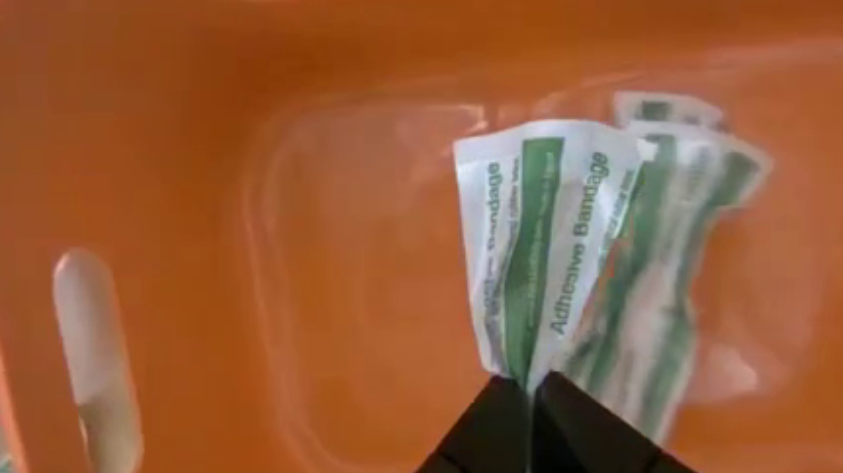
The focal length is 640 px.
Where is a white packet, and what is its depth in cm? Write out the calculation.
Position in the image: (638, 106)
Edge pixels: (615, 108), (720, 110)
Span in pixels = sqrt((720 - 615)**2 + (110 - 108)**2) = 105 px
Physical span ~ 2.6 cm
Distance from the camera = focal length * physical span / span in pixels = 640 * 2.6 / 105 = 15.8 cm
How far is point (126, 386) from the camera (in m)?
0.131
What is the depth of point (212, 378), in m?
0.156
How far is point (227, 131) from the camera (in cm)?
15.7
